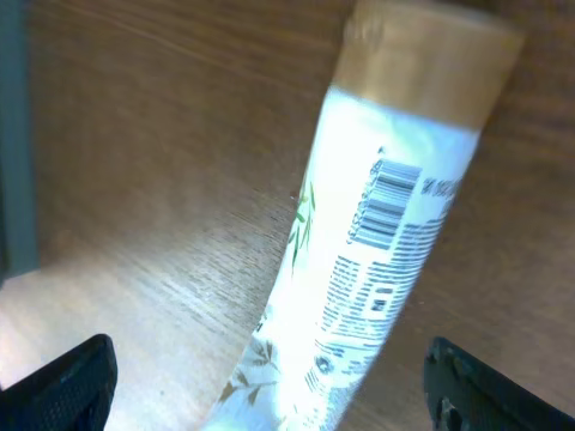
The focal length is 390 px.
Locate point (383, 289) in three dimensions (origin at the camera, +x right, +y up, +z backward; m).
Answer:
(0.030, -0.023, -0.125)

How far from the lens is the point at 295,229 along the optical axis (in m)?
0.145

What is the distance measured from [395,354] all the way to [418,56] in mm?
129

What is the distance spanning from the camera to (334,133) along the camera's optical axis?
0.388ft

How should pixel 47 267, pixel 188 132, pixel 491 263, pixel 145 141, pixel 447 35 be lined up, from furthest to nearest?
1. pixel 47 267
2. pixel 145 141
3. pixel 188 132
4. pixel 491 263
5. pixel 447 35

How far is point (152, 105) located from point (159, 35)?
41 mm

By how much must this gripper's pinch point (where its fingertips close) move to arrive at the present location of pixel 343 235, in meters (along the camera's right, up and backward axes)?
(0.022, 0.028, -0.027)

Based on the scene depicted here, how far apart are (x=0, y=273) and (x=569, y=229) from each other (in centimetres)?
42.0

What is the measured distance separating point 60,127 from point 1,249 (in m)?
0.135

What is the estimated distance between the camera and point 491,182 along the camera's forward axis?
141 mm

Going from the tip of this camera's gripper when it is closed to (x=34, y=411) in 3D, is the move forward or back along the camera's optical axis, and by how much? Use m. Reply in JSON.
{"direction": "back", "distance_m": 0.033}

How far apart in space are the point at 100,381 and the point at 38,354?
1.505 ft

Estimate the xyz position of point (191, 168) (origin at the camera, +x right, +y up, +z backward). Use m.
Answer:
(-0.057, 0.028, -0.227)

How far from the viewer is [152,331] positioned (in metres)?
0.288

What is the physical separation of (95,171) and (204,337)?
0.150 m

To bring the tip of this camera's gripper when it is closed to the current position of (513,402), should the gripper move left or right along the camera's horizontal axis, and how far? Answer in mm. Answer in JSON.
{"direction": "right", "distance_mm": 42}

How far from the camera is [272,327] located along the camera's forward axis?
16.6cm

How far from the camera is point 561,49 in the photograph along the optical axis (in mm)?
122

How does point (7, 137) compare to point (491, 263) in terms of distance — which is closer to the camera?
point (491, 263)

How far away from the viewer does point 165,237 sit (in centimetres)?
25.4

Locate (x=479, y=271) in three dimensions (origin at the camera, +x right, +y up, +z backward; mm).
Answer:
(72, -21, -150)

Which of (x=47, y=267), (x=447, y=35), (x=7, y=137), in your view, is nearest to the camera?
(x=447, y=35)

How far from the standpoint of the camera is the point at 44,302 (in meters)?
0.400

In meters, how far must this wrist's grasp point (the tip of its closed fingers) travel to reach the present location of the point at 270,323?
0.074

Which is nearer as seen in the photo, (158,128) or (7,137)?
(158,128)

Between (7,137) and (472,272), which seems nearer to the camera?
(472,272)

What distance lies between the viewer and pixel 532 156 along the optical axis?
13.2 centimetres
